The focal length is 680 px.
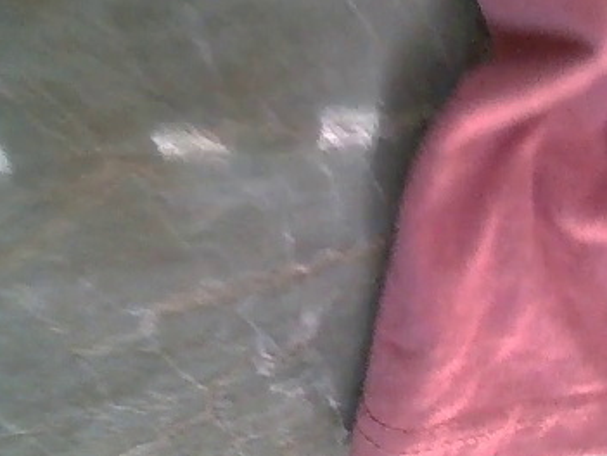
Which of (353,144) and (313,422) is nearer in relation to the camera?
(353,144)

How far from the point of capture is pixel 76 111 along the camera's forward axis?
10.9cm

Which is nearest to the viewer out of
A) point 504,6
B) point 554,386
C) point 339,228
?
point 504,6

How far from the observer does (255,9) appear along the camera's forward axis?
108 mm

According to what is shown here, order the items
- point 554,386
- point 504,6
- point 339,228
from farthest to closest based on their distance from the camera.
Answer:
point 554,386 → point 339,228 → point 504,6

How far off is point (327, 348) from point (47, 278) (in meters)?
0.06

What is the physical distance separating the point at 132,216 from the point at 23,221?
0.055ft

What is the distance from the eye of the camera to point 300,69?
0.11 m

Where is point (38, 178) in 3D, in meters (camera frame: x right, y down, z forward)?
(-0.042, -0.008, 0.113)

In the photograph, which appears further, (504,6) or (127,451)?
(127,451)

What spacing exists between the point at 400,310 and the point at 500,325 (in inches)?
0.90

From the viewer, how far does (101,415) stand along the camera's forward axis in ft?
0.46

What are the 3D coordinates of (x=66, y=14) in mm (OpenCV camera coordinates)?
(-33, -30, 102)

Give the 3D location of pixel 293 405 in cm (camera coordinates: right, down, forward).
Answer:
(-0.2, 4.0, 15.3)

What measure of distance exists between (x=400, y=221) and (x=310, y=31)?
3.8cm

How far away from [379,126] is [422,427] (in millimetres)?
67

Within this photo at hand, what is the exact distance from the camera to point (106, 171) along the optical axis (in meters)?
0.12

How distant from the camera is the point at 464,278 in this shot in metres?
0.13

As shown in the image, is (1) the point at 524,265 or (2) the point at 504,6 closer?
(2) the point at 504,6

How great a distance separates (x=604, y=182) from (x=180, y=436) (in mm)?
105

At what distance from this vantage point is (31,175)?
11.3 centimetres

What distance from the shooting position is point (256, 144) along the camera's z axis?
119mm

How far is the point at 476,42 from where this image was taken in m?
0.12
